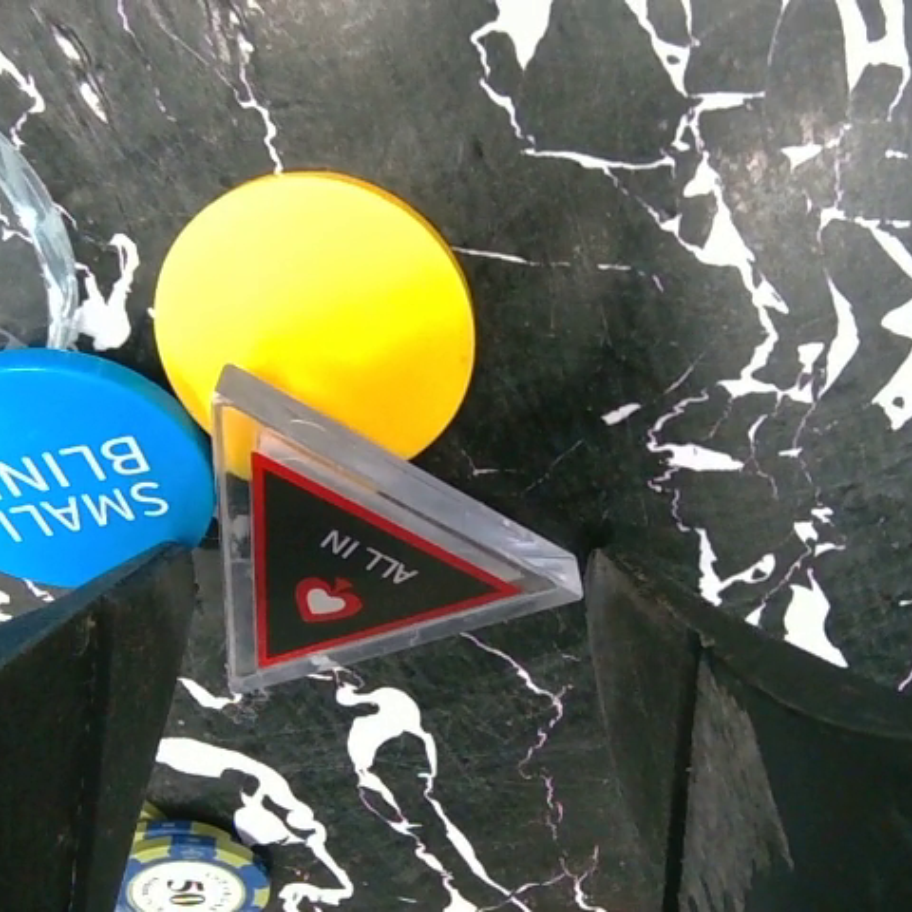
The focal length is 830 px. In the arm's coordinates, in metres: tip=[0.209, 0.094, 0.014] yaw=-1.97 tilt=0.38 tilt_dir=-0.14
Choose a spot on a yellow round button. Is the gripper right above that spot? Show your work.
Yellow round button: pixel (310, 280)
Going straight down, the gripper lands at: (383, 561)
Error right in the picture ≈ -0.010 m
Error up in the picture ≈ 0.051 m
Picture right, in the arm's axes = (cos(yaw), sin(yaw)) = (cos(-1.97), sin(-1.97)) = (-0.389, -0.921)
Picture up, in the arm's axes = (-sin(yaw), cos(yaw)) = (0.921, -0.389)
Move = error right · picture right + error up · picture up = -0.010 · (-0.389, -0.921) + 0.051 · (0.921, -0.389) = (0.051, -0.011) m
New position = tip + move = (0.209, 0.094) + (0.051, -0.011) = (0.260, 0.083) m
Distance to move = √(0.051² + (-0.011)²) = 0.052 m
Lined up (within 0.02 m)? 0.052 ≥ 0.02, so no
